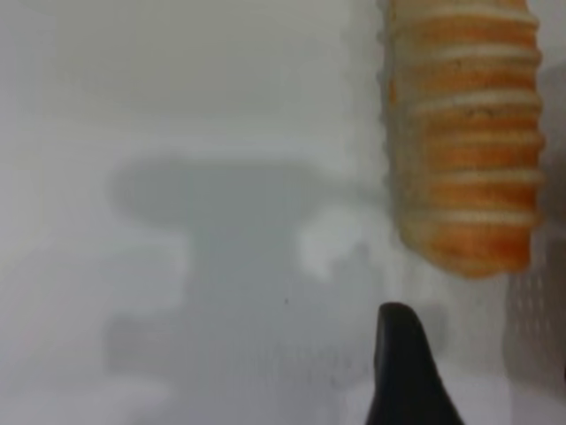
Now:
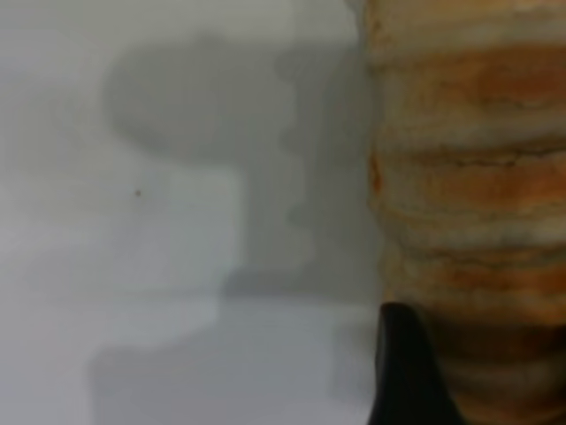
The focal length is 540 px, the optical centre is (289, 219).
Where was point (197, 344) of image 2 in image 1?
[288, 202]
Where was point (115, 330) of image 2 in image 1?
[244, 189]
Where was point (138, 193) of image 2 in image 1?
[262, 114]
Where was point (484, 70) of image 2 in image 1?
[449, 44]
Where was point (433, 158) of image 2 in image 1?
[425, 87]
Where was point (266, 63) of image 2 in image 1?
[335, 50]
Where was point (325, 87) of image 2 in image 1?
[365, 65]
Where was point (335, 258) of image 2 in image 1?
[367, 160]
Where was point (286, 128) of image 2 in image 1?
[344, 86]
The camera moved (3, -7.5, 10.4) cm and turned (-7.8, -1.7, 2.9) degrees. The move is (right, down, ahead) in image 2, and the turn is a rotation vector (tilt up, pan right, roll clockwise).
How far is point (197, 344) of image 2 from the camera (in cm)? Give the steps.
Same point in image 1: (288, 202)
Lens distortion: small
With the camera's turn undone = (288, 202) rotated by (7.8, 1.7, -2.9) degrees = (301, 127)
Parallax in y = 127 − 344 = -217 px
Pixels from centre = 127 − 219 = -92 px
Depth = (focal length × move down − pixels from centre × move ahead) ÷ parallax = (540 × (-7.5) − (-92) × 10.4) ÷ (-217) = (-4050 − (-956.8)) ÷ (-217) = -3093.2 ÷ (-217) = 14.3 cm
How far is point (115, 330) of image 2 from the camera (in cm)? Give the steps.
Same point in image 1: (244, 189)
Lens distortion: small
With the camera's turn undone = (244, 189) rotated by (7.8, 1.7, -2.9) degrees = (256, 116)
Parallax in y = 116 − 330 = -214 px
Pixels from centre = 116 − 219 = -103 px
Depth = (focal length × move down − pixels from centre × move ahead) ÷ parallax = (540 × (-7.5) − (-103) × 10.4) ÷ (-214) = (-4050 − (-1071.2)) ÷ (-214) = -2978.8 ÷ (-214) = 13.9 cm
